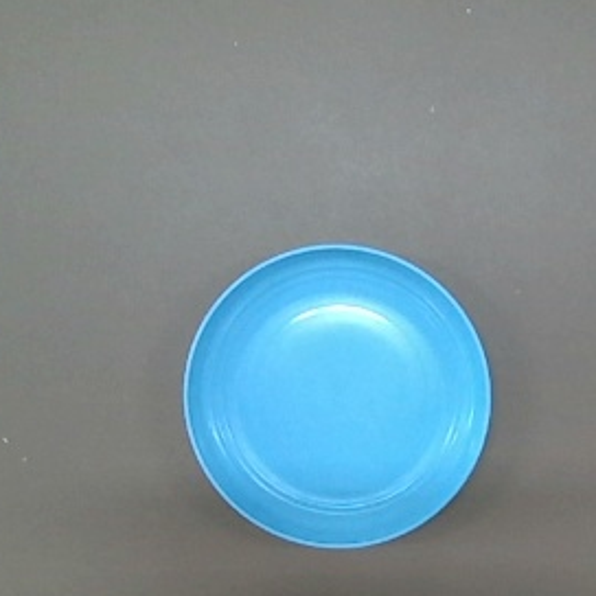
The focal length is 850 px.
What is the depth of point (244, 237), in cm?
55.9
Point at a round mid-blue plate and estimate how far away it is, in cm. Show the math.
Position in the image: (336, 380)
Edge pixels: (185, 396), (489, 396)
Size in pixels = 489 - 185 = 304 px
True size ≈ 19.7 cm
Depth = focal length * true size / size in pixels = 850 * 19.7 / 304 = 55.1 cm
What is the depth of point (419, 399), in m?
0.563
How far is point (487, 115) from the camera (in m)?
0.551
